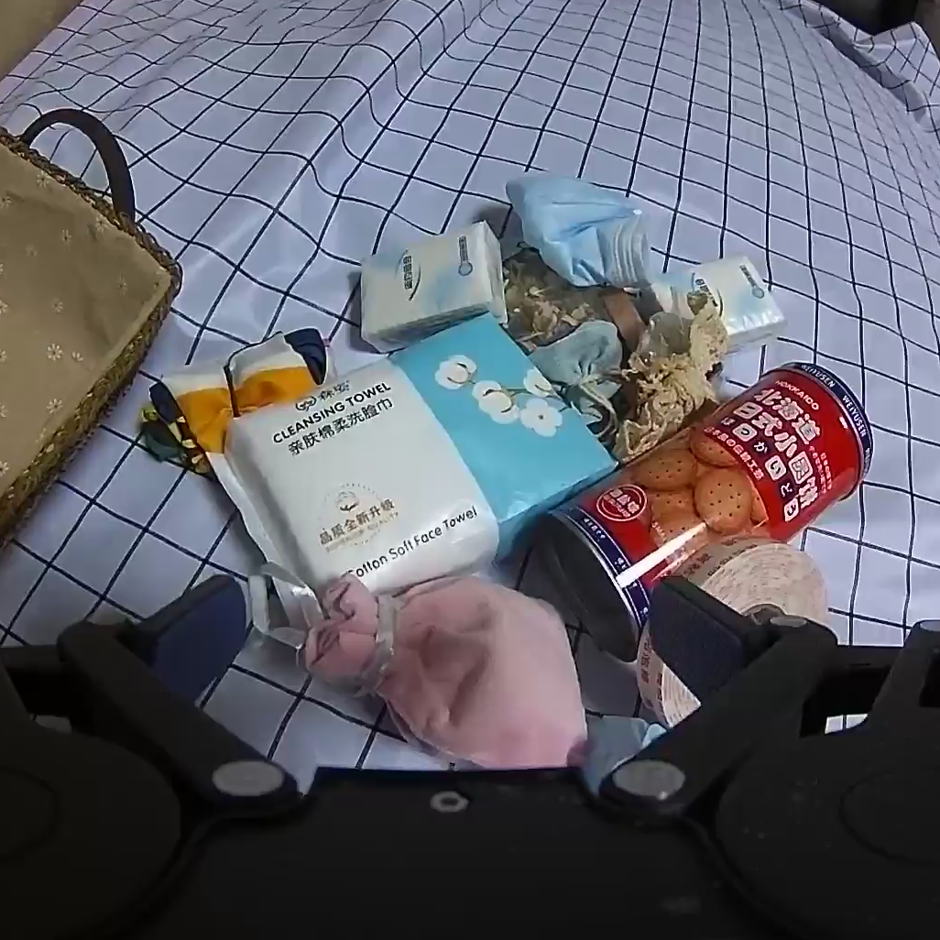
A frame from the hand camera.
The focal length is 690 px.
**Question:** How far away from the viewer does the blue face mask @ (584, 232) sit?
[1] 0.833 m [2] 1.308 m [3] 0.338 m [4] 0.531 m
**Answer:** 3

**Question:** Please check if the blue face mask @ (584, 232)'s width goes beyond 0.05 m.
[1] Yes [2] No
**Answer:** 1

